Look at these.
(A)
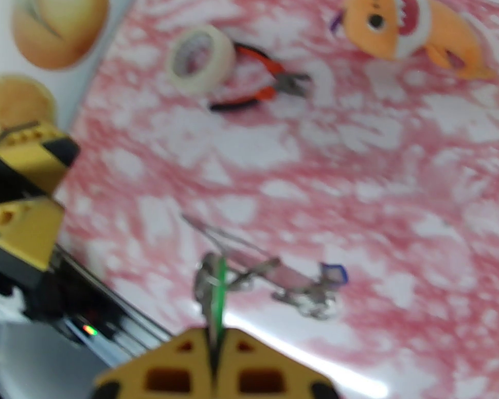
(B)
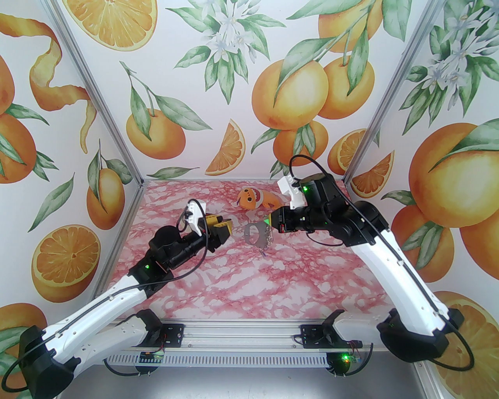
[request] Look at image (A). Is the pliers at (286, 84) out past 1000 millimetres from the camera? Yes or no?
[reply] no
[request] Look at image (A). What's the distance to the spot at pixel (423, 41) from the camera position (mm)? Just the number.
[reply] 360
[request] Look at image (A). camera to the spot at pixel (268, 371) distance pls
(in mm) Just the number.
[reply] 71
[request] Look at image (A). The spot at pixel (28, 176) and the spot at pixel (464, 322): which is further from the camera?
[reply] spot at pixel (464, 322)
